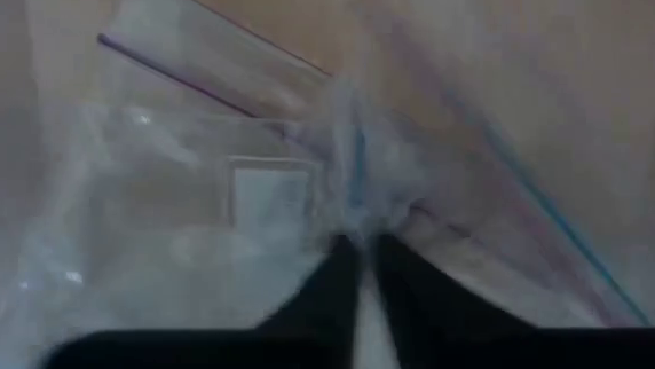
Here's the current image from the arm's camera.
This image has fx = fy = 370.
Now find how far point [334, 259] is from point [271, 268]. Use mm. No need to be exact.
31 mm
Please give distance of point [123, 88] from point [6, 276]. Use mm. No need to be exact.
72 mm
How far does the camera sit from point [271, 268] in mm? No need to be exact.
112 mm
Could you tell me how far apart point [589, 94] and point [15, 172] really are in mm? No need to be exact.
158 mm
how far away is point [446, 112] from the camera in this shot
Use mm. No need to be exact.
95 mm
